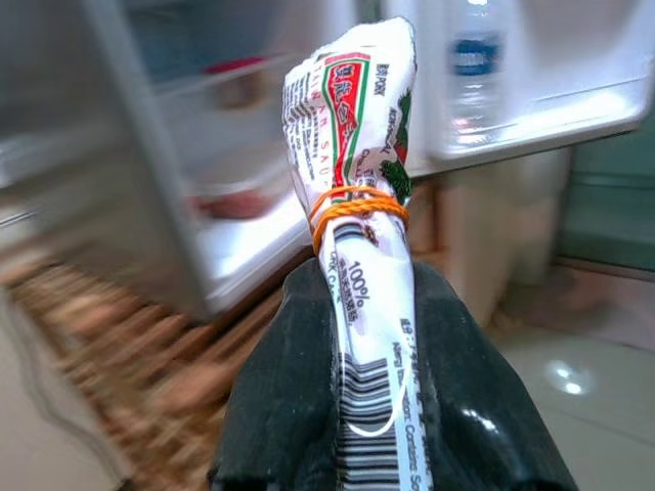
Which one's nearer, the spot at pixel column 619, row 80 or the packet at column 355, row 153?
the packet at column 355, row 153

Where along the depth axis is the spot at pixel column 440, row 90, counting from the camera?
57.1 centimetres

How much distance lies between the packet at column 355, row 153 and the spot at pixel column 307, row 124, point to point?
1.9 centimetres

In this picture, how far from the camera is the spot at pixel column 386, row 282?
7.1 centimetres

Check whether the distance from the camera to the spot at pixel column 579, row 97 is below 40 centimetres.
no

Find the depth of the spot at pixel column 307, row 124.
10.4 centimetres

